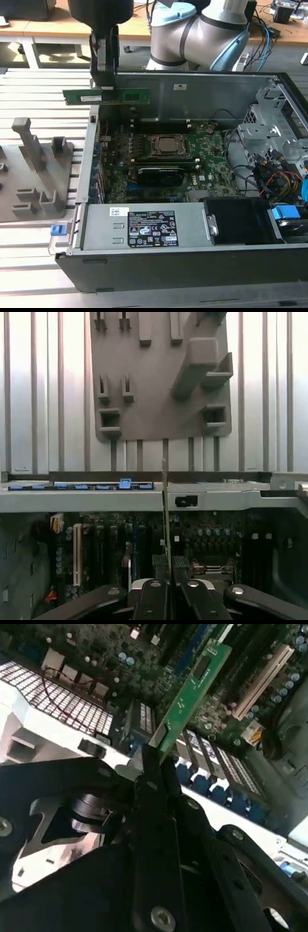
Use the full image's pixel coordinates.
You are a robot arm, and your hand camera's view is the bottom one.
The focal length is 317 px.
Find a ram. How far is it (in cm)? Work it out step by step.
Location: (190, 691)
Edge pixels: (159, 748), (221, 644)
Span in the image = √((221 - 159)² + (748 - 644)²) = 121 px
Real span ≈ 5.7 cm
Depth = focal length × real span / span in the image = 317 × 5.7 / 121 = 14.9 cm
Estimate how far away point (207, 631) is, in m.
0.29
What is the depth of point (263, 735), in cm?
32.7
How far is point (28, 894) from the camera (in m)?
0.07
